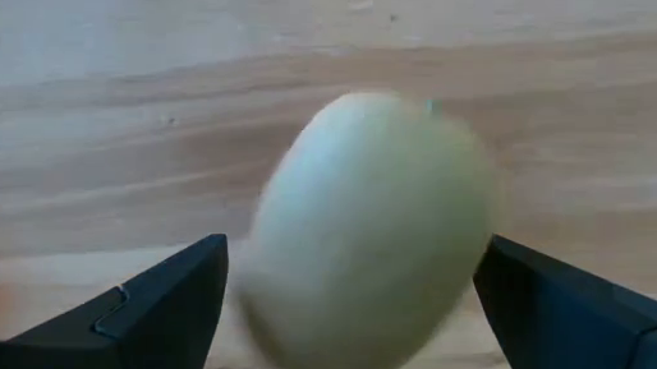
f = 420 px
How much depth separates the spot at pixel (69,318) from the spot at pixel (142,75)? Tell me briefly. -> My estimate is 2.2 inches.
depth of the spot at pixel (468,61)
Tell me briefly. -> 4.5 inches or so.
How much distance lies between the spot at pixel (69,318) and the spot at pixel (468,61), point to point? Tell me briefly. -> I'd say 4.3 inches.
what depth is the spot at pixel (239,259) at
Tell me briefly. -> It's 5.3 inches away.
depth from camera for the spot at pixel (646,224)
Tell me briefly. -> That's 5.1 inches.
